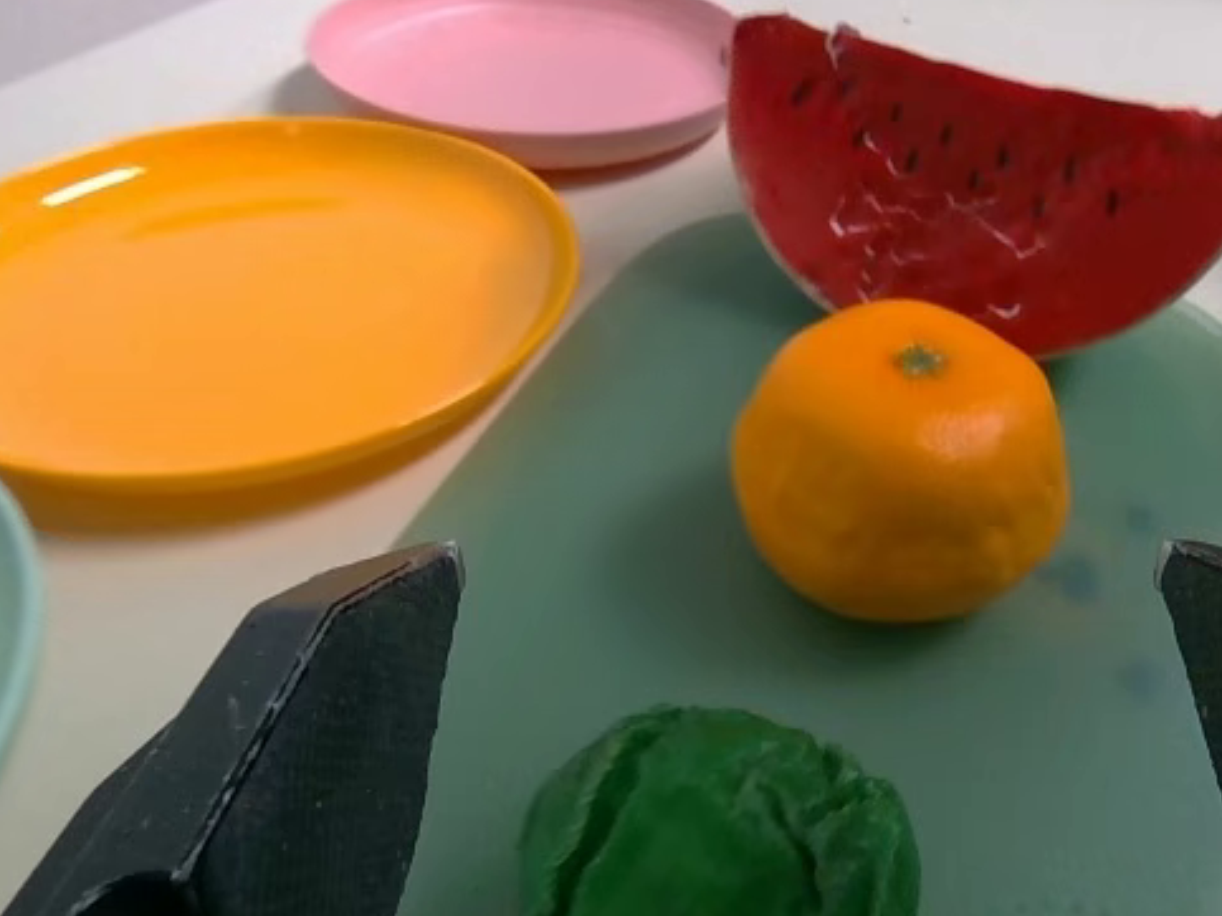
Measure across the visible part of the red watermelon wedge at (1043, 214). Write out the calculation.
Real span ≈ 13.8 cm
Opposite edges: (733, 145), (1217, 254)
Span in the image = √((1217 - 733)² + (254 - 145)²) = 496 px
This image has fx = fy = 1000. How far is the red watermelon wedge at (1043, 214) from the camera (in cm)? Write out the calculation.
Distance from the camera = focal length · real span / span in the image = 1000 · 13.8 / 496 = 27.8 cm
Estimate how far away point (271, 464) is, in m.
0.236
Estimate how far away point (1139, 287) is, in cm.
26.7
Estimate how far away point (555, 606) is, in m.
0.221
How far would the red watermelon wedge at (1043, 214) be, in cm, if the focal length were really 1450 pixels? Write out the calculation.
Distance from the camera = focal length · real span / span in the image = 1450 · 13.8 / 496 = 40.3 cm
